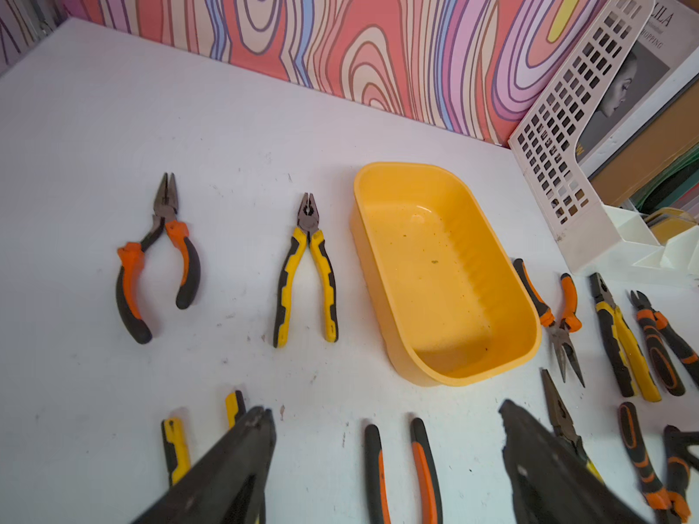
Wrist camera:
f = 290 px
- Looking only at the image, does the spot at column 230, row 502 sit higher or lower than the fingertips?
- Lower
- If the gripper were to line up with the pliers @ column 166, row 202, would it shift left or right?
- Left
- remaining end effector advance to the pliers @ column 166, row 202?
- 229 millimetres
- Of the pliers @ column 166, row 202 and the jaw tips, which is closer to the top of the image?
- The pliers @ column 166, row 202
